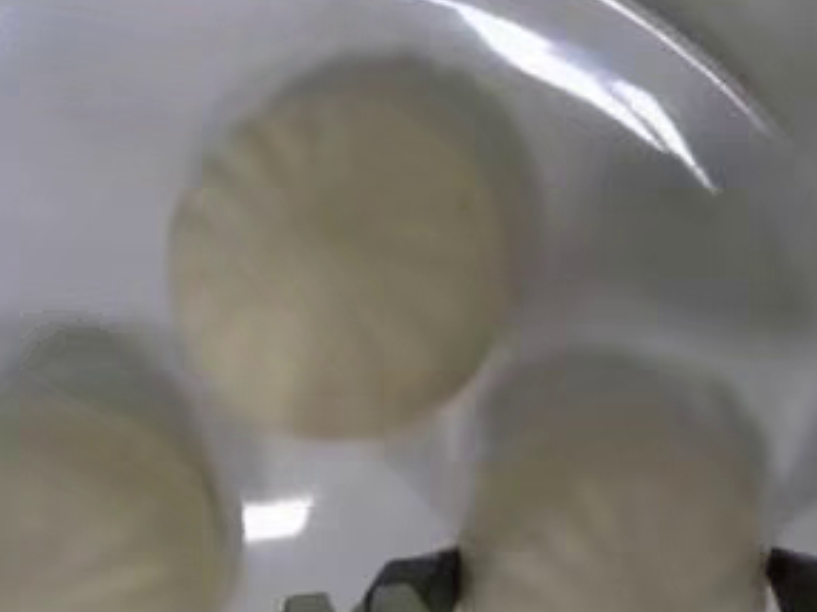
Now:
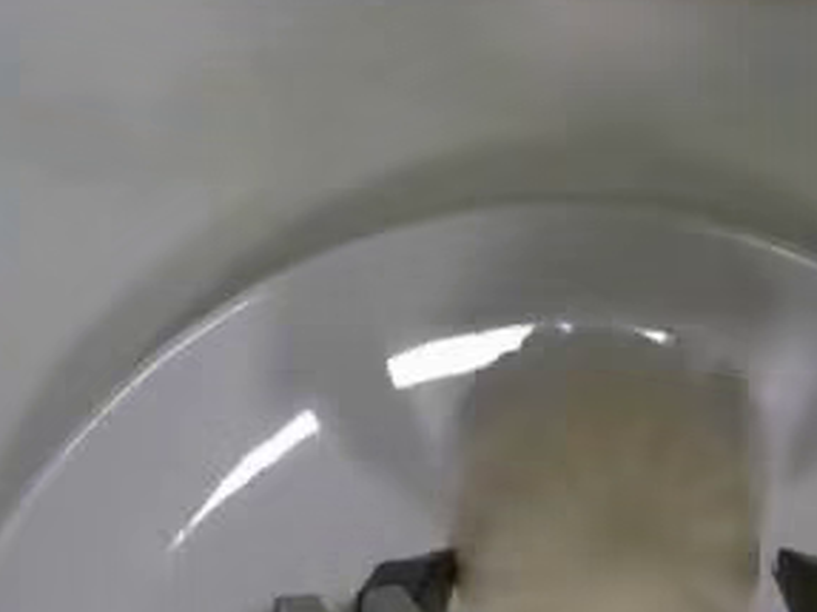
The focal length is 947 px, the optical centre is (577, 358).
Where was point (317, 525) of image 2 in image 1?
[45, 241]
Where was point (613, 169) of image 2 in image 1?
out of view
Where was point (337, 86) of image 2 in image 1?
out of view
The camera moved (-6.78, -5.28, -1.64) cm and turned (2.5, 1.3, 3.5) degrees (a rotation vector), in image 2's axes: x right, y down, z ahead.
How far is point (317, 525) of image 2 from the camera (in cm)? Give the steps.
In image 1: (45, 241)
Lens distortion: small
Without the rotation = (45, 241) rotated by (-2.5, -1.3, -3.5) degrees = (13, 315)
Disparity in x = 13 - 317 = -304 px
Pixels from centre = 13 - 577 = -564 px
Depth = (focal length * move right - pixels from centre * move ahead) / disparity = (947 * (-6.78) - (-564) * (-1.64)) / (-304) = (-6420.66 - 924.96) / (-304) = -7345.62 / (-304) = 24.2 cm
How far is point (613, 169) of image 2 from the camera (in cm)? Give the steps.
In image 1: out of view, so can't triangulate
Estimated depth: about 26.1 cm
